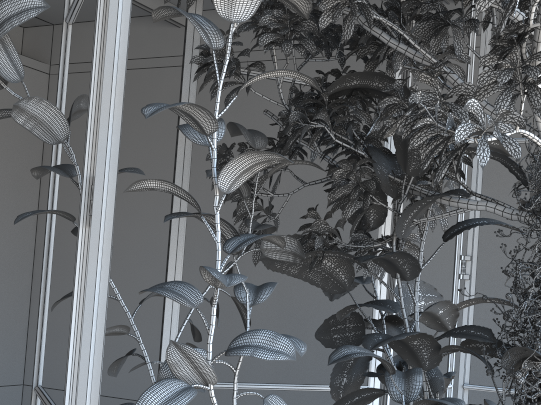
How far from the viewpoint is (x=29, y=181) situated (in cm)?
1005

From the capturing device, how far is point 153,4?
8.93 meters

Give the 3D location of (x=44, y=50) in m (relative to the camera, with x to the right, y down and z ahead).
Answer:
(-2.51, -1.69, 10.39)

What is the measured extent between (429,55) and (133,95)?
7485mm

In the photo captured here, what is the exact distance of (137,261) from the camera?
9341 mm

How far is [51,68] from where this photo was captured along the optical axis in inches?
405

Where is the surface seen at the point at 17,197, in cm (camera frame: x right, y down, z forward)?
(-271, -4, 990)

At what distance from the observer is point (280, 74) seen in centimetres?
164

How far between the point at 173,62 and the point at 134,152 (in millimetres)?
1020

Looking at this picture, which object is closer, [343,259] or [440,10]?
[440,10]

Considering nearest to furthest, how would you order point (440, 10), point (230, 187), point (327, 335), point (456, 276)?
point (230, 187)
point (440, 10)
point (327, 335)
point (456, 276)

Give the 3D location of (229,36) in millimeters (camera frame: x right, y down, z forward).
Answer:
(-70, -292, 1610)

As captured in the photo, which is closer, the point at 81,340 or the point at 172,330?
the point at 81,340

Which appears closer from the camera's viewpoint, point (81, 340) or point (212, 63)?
point (81, 340)

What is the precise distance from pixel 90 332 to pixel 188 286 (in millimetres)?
319

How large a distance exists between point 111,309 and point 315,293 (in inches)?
95.3

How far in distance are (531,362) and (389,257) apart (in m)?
0.51

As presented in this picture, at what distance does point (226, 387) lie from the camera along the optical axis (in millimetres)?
3053

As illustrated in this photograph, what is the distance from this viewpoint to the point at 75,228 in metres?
2.25

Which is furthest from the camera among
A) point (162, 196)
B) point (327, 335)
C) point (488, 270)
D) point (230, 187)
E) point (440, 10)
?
point (162, 196)

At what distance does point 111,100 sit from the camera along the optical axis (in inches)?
75.5

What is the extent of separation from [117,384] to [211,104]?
120 inches

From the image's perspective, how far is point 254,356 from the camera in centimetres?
154
